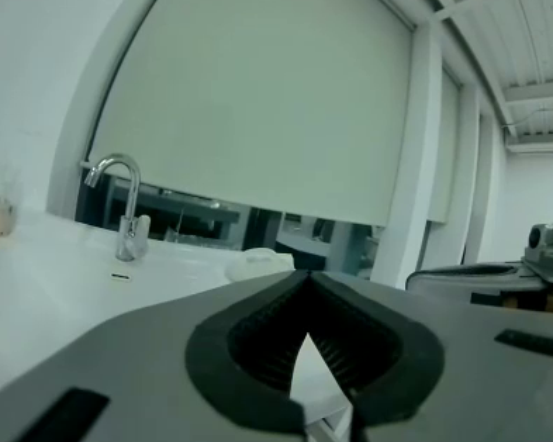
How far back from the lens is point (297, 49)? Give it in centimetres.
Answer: 72.5 cm.
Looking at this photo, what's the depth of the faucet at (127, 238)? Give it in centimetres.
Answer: 45.8 cm from the camera.
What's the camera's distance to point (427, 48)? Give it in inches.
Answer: That's 36.3 in.
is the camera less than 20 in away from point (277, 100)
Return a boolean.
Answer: false
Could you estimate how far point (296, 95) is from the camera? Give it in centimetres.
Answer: 78.5 cm, roughly.
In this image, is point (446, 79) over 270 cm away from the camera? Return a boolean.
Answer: false
